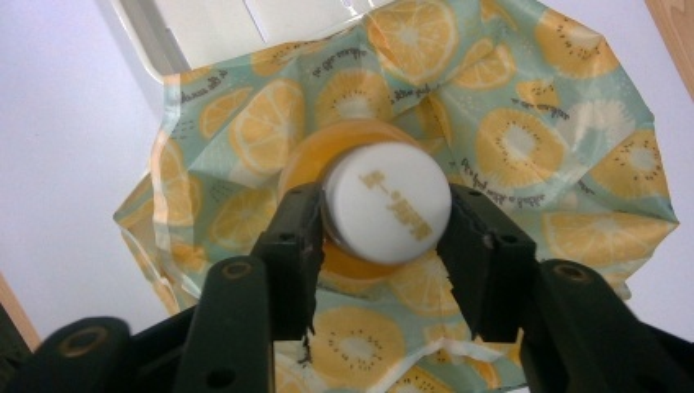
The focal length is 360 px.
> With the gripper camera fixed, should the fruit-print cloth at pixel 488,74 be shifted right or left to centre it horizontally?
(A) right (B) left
B
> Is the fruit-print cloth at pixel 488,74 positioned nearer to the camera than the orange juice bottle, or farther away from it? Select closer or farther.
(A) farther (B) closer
A
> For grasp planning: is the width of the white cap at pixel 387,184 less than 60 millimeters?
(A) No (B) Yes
B
